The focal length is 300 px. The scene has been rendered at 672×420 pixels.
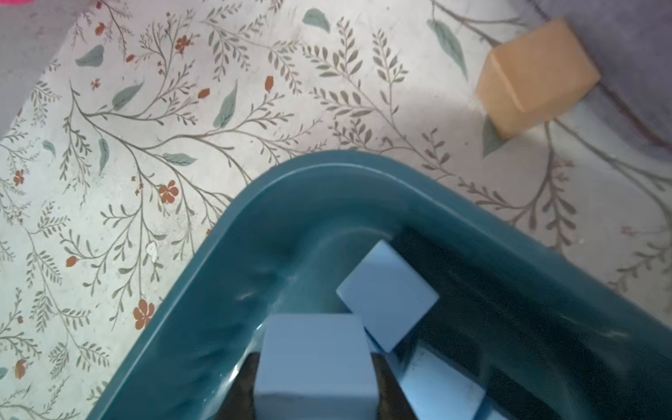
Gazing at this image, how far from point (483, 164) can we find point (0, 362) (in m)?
0.354

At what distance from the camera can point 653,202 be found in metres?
0.135

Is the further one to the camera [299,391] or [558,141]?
[558,141]

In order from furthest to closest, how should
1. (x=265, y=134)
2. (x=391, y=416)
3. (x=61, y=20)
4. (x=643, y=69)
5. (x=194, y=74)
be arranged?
(x=61, y=20) → (x=194, y=74) → (x=265, y=134) → (x=643, y=69) → (x=391, y=416)

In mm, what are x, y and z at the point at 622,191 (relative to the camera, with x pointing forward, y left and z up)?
(138, -123, 7)

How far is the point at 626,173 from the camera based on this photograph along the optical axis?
13.8 centimetres

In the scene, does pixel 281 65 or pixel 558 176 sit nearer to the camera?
pixel 558 176

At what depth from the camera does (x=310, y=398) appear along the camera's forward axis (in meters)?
0.072

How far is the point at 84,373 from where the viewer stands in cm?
18.9

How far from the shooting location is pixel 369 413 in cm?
7.4

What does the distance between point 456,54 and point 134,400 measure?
0.216 meters

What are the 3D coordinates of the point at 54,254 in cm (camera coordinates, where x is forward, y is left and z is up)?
(21.2, 21.5, -3.1)

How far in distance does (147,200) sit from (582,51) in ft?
0.809

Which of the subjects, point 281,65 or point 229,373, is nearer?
point 229,373

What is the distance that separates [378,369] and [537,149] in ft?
0.408

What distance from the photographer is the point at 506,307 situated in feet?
0.456

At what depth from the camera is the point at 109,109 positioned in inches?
8.79

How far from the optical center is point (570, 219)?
14.0cm

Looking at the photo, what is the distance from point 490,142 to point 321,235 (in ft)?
0.314

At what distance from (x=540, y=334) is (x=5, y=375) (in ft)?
1.134

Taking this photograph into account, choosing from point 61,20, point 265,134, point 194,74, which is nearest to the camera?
point 265,134

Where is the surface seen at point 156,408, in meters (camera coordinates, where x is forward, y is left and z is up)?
(0.135, 0.084, -0.086)

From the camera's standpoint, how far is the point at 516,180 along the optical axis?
5.83 inches
